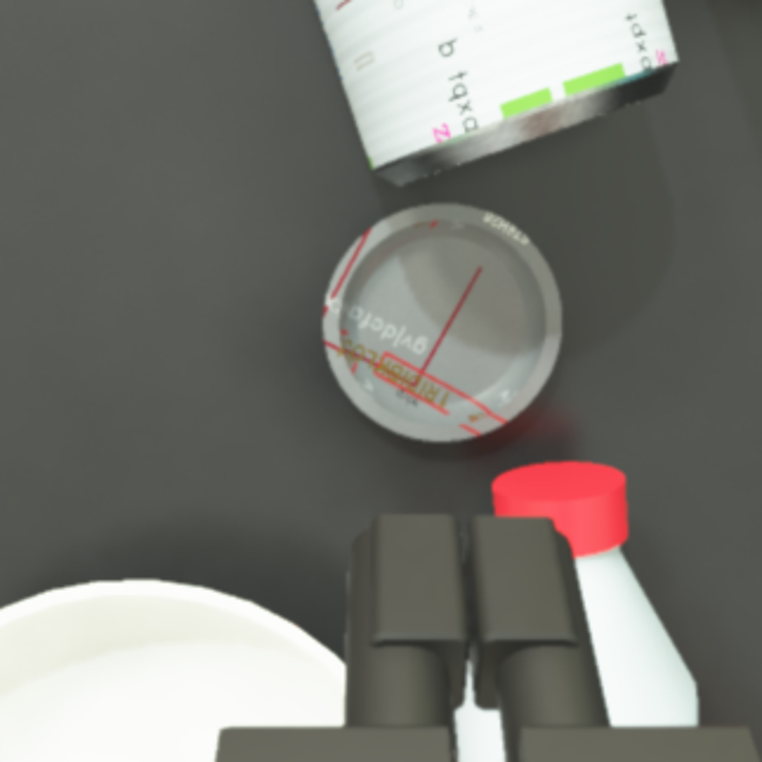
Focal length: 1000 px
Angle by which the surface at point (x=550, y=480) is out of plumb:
0°
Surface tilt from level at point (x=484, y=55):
13°
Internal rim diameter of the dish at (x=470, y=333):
5.1 cm
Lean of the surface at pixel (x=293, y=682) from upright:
55°
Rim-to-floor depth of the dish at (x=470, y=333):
0.7 cm
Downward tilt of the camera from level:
79°
